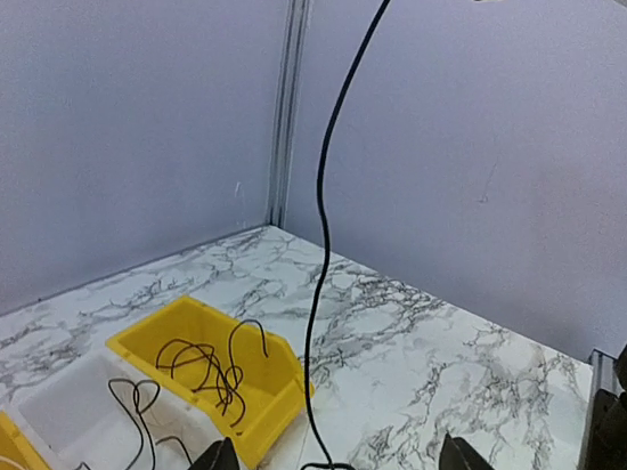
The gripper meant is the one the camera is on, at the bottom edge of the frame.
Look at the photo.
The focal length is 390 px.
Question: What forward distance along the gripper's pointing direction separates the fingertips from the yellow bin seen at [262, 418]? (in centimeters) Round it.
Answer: 17

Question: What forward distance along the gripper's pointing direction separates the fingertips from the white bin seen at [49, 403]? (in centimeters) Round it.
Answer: 12

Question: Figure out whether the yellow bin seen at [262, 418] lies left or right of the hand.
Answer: left

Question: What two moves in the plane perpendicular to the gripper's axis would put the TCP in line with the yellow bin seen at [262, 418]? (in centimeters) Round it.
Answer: 7 to the left, 18 down

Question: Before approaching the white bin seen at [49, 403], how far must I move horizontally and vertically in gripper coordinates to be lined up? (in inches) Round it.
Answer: 10 to the left, 5 down

